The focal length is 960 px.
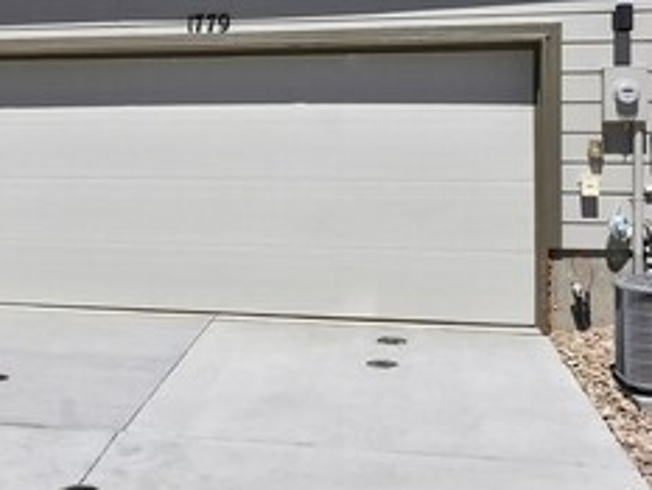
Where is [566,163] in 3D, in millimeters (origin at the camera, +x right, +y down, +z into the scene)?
(1773, -639, 7623)

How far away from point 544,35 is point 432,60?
2.78 ft

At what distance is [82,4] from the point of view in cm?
778

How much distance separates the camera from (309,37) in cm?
769

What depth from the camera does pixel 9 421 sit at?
5.01m

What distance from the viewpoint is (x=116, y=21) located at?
7.78 metres

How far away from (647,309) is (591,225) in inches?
73.5

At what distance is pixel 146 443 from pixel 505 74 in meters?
4.39

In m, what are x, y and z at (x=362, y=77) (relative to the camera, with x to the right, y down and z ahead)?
(0.28, -1.37, 7.82)

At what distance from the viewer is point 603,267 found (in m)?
7.66

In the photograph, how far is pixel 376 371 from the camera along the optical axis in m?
6.47

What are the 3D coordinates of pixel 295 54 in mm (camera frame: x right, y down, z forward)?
(-261, -1565, 7824)

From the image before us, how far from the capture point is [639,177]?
296 inches

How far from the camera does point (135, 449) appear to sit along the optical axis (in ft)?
15.4

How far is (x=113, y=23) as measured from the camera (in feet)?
25.5
